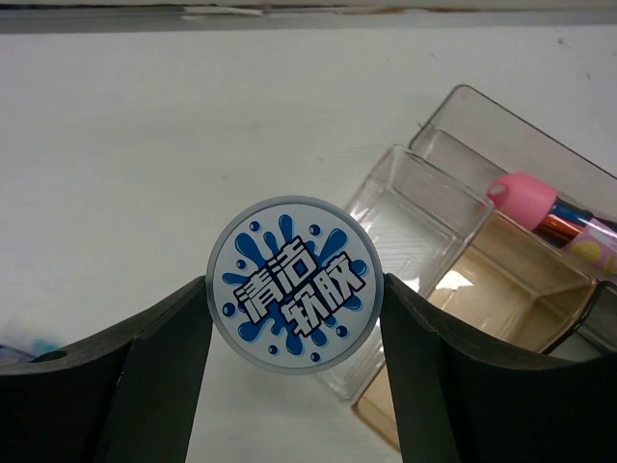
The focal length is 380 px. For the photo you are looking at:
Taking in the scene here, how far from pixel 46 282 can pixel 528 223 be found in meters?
0.38

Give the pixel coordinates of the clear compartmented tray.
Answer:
(434,206)

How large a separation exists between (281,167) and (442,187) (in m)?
0.14

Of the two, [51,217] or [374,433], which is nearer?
[374,433]

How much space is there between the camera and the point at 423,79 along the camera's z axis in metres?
0.36

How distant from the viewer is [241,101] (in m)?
0.35

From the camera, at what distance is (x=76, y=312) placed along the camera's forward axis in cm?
29.4

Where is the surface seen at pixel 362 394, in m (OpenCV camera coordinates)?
(0.038, 0.118, 0.278)

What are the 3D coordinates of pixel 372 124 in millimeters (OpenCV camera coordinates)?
(57, -100, 347)

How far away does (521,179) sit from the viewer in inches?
11.19

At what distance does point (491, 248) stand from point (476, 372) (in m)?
0.25

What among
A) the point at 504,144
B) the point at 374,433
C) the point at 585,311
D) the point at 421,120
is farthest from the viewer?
the point at 421,120

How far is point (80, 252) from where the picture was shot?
1.014 ft

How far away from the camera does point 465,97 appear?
0.29 meters

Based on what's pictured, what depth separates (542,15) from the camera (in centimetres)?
39.4

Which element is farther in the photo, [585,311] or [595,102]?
[595,102]

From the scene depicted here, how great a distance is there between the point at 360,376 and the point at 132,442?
0.22 meters

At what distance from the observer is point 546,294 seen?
0.927 ft
